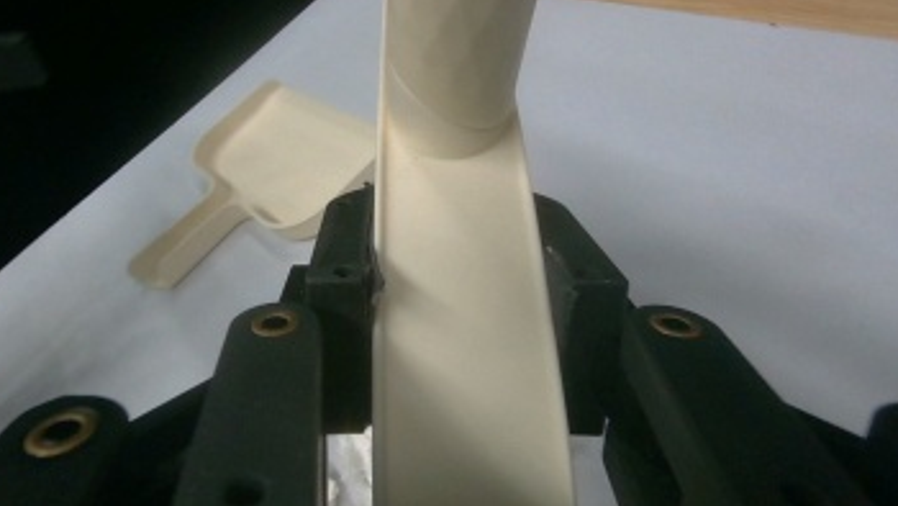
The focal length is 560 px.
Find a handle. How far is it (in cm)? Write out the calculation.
Location: (165, 260)
Edge pixels: (143, 281), (231, 199)
Apparent span = √((231 - 143)² + (281 - 199)²) = 120 px
Physical span ≈ 8.1 cm
Depth = focal length · physical span / apparent span = 560 · 8.1 / 120 = 37.8 cm
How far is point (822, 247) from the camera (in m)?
0.221
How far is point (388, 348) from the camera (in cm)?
8.0
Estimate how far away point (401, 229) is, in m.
0.091
